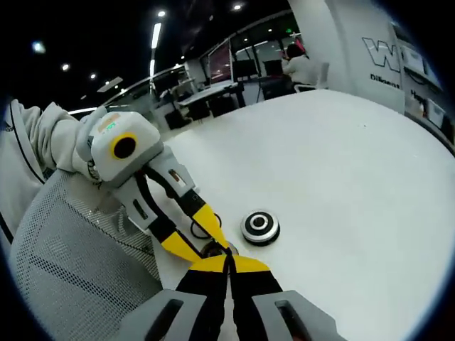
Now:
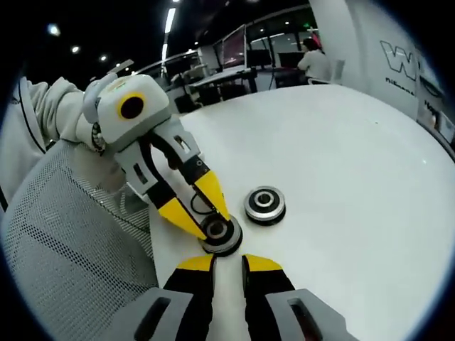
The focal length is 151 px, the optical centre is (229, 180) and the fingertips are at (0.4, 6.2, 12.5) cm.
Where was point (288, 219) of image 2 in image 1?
[282, 238]
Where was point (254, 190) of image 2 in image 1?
[249, 214]
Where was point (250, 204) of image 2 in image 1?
[246, 228]
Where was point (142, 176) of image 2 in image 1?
[142, 212]
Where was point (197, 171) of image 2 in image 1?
[194, 205]
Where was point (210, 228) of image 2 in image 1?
[210, 254]
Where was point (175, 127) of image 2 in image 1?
[168, 160]
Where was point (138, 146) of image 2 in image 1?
[135, 182]
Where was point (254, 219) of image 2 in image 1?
[250, 241]
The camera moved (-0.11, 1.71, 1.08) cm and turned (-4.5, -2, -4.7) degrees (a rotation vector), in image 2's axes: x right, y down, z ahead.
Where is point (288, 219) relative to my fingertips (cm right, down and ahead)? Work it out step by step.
Match in image 1: (282, 238)
Lens distortion: too large to triangulate
Depth ≈ 14.8 cm
Right of the camera ≈ 6.2 cm
Down from the camera ≈ 4.1 cm
Offset = (right, down, depth) − fingertips = (6.2, 4.1, 14.8) − (0.4, 6.2, 12.5) = (5.8, -2.1, 2.3) cm
Would closing now pinch that exact spot? no
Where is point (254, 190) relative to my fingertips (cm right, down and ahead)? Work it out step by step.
Match in image 1: (249, 214)
Lens distortion: small
Without the rotation = (249, 214) rotated by (4.5, 2, 4.7) degrees = (252, 204)
Parallax in y = 204 − 190 = 14 px
Pixels from centre = 204 − 180 = 24 px
Depth = (focal length × move down − pixels from centre × move ahead) / parallax = (151 × 1.71 − 24 × 1.08) / 14 = (258.21 − 25.92) / 14 = 232.29 / 14 = 16.6 cm
Right of the camera = (x − centre x) × depth / focal length = (254 − 229) × 16.6 / 151 = 2.7 cm
Down from the camera = (y − centre y) × depth / focal length = (190 − 180) × 16.6 / 151 = 1.1 cm
Offset = (right, down, depth) − fingertips = (2.7, 1.1, 16.6) − (0.4, 6.2, 12.5) = (2.3, -5.1, 4.1) cm
Would closing now pinch that exact spot? no
